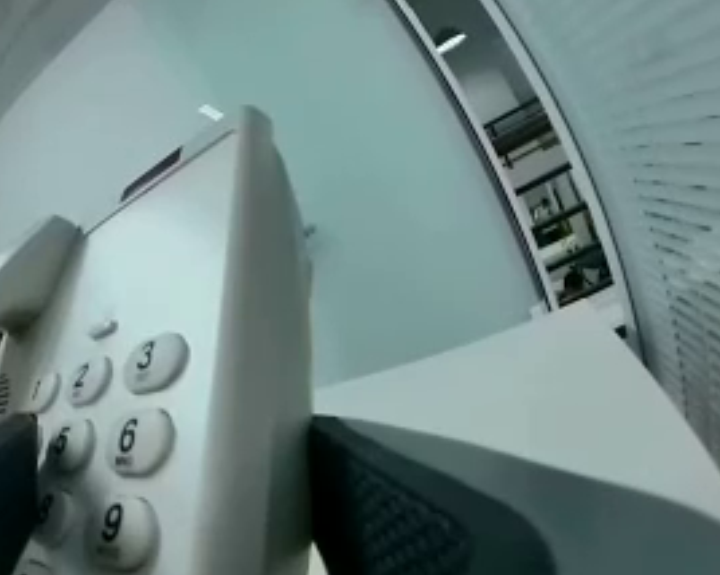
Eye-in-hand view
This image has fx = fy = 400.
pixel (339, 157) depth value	1.49m
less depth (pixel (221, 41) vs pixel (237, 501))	pixel (237, 501)
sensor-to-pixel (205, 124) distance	1.49m
